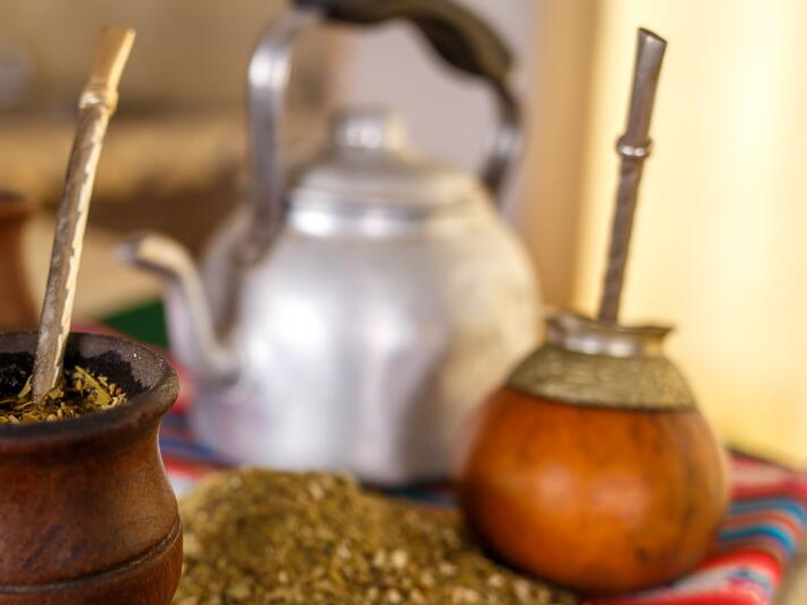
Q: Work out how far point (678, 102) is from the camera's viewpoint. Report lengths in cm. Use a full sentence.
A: The camera sees point (678, 102) at a depth of 116.8 centimetres.
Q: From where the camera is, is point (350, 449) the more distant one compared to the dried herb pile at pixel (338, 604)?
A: Yep
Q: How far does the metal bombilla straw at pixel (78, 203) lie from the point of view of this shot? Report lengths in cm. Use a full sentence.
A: The metal bombilla straw at pixel (78, 203) has a depth from the camera of 44.7 centimetres.
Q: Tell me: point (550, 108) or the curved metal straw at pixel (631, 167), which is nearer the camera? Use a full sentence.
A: Between the curved metal straw at pixel (631, 167) and point (550, 108), the nearer to the camera turns out to be the curved metal straw at pixel (631, 167).
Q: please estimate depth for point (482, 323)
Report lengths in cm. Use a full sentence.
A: Relative to the camera, point (482, 323) sits at a depth of 61.3 centimetres.
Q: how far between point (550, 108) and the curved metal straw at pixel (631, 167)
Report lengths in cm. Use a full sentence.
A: The distance from point (550, 108) to the curved metal straw at pixel (631, 167) is 69.4 centimetres.
